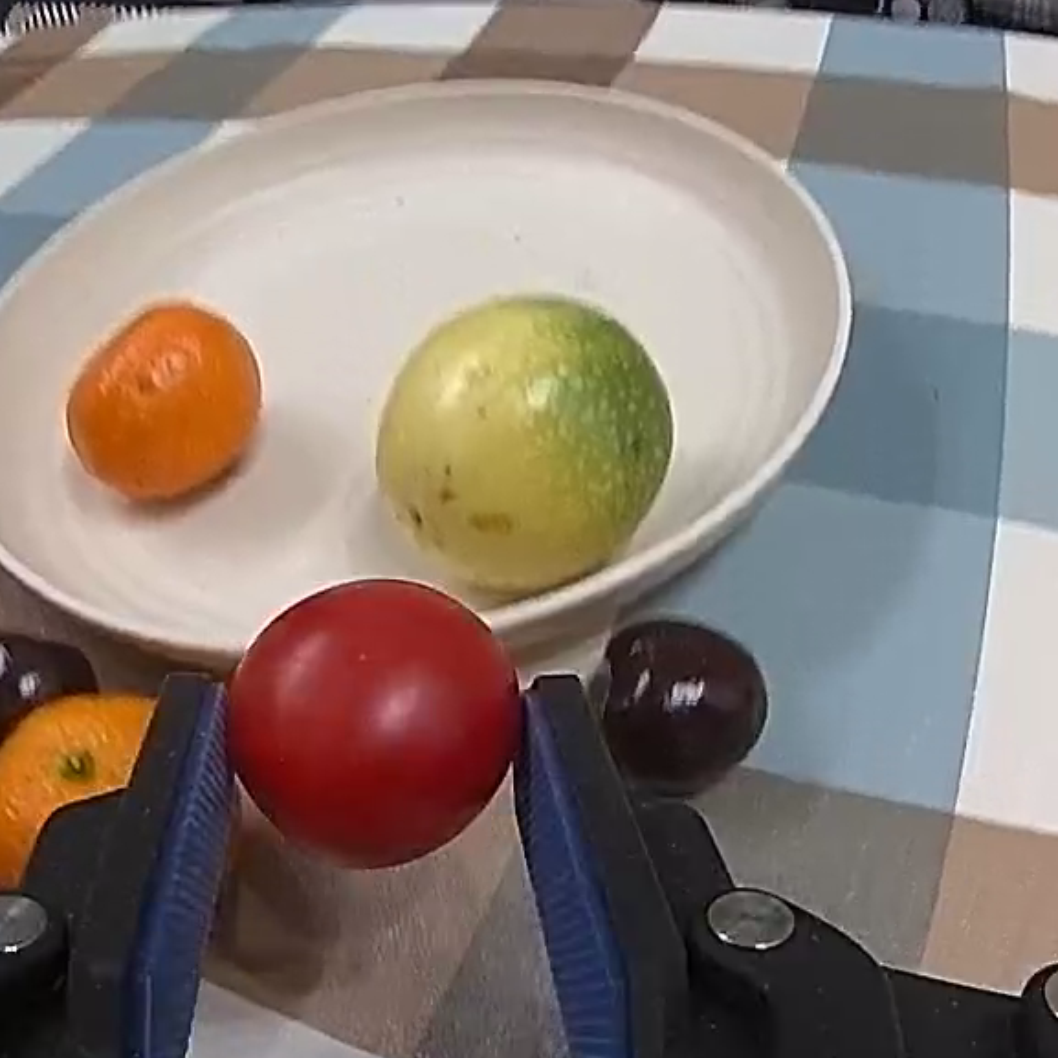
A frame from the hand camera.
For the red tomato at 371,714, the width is 3.1 centimeters.
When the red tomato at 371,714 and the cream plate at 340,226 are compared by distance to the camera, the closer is the red tomato.
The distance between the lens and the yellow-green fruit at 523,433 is 17.2 centimeters.
